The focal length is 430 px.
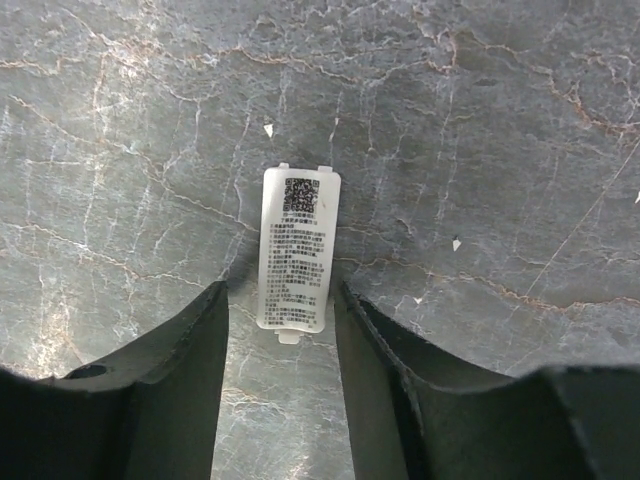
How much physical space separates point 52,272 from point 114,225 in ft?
0.10

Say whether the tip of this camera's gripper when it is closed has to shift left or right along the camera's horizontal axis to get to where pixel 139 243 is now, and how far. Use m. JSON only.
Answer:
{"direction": "left", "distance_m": 0.048}

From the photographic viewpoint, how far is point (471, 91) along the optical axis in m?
0.13

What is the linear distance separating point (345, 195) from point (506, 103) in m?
0.05

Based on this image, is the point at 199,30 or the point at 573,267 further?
the point at 573,267

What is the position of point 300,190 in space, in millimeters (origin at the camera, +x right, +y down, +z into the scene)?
(-6, -16, 138)

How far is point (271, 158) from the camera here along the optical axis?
0.437 feet

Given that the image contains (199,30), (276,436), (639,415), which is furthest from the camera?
(276,436)

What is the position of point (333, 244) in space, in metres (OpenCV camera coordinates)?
(0.004, 0.001, 0.146)

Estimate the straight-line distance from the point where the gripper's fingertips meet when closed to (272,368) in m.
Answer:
0.04

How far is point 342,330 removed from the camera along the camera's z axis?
0.390 feet

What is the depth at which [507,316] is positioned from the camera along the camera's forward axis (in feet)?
0.53

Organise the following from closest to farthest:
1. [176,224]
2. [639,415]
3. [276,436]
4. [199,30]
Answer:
[639,415] → [199,30] → [176,224] → [276,436]

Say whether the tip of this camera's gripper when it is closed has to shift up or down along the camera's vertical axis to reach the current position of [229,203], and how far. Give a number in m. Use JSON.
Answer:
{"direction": "up", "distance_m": 0.029}

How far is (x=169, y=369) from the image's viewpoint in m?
0.07

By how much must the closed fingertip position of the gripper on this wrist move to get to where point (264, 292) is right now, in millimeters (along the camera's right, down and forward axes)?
(-6, 1, 4)

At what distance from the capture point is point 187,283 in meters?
0.15

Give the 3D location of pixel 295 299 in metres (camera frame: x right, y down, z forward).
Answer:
(-0.009, 0.021, 0.154)

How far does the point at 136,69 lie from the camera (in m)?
0.12

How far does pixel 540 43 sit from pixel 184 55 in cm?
9.9

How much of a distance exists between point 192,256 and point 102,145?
0.05 meters

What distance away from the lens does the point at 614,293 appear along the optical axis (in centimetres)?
15.8

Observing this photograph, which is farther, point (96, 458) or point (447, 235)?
point (447, 235)

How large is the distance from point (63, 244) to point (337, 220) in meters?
0.09

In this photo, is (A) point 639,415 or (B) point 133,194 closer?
(A) point 639,415

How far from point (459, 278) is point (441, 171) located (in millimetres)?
40

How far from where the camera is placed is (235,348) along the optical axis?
16.3cm
